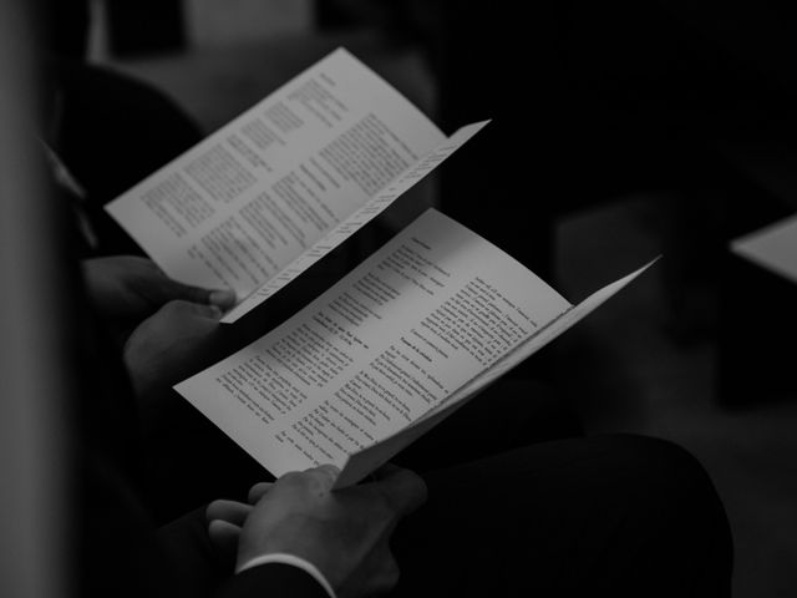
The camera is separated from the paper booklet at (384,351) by 119.6 centimeters.
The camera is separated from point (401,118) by 135.6 centimeters.
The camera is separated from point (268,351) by 122.8 centimeters.
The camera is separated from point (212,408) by 119.3 centimeters.
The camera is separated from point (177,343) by 126.5 centimeters.
